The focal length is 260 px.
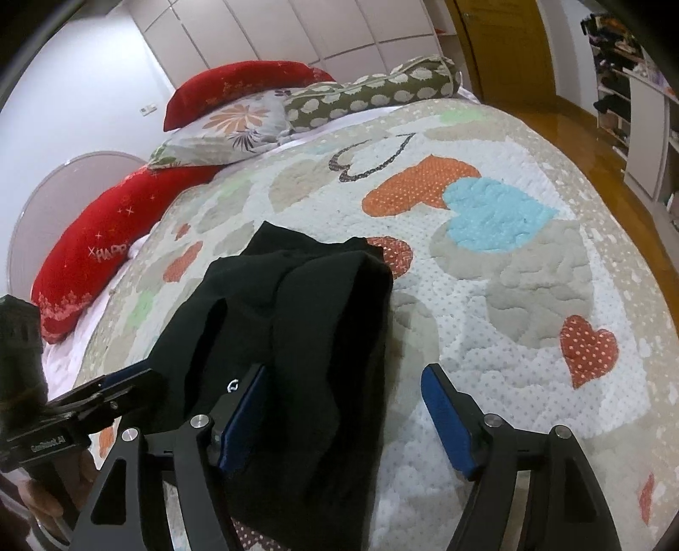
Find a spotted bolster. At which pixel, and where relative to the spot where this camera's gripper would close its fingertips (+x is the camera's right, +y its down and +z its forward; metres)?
(374, 98), offset (0.070, -0.471, 0.305)

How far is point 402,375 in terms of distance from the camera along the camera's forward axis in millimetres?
135

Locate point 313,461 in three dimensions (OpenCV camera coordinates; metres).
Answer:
(-0.012, 0.071, 0.100)

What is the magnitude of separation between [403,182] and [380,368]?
7.40 inches

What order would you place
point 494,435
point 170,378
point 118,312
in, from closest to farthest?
point 494,435 < point 170,378 < point 118,312

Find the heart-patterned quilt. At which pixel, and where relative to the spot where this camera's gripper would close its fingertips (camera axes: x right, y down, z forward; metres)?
[509, 263], offset (0.109, -0.061, 0.015)

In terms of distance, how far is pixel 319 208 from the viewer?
27.0 centimetres

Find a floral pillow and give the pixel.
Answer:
(229, 131)

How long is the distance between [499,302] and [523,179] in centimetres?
13.7

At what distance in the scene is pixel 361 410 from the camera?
4.51 inches

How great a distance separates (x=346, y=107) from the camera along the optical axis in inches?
18.20

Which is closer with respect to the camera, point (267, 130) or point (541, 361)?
point (541, 361)

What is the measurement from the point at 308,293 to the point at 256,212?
0.255 m

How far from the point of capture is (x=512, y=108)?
1.406 m

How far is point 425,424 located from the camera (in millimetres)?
115

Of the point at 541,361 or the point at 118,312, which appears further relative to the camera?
the point at 118,312

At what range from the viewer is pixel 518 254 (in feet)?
0.475

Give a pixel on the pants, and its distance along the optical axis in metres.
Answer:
(296, 321), 0.129 metres

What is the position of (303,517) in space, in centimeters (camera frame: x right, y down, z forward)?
(-1.7, 10.0, 9.0)

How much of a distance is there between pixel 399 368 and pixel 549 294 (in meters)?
0.104

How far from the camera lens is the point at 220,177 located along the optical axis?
0.588m
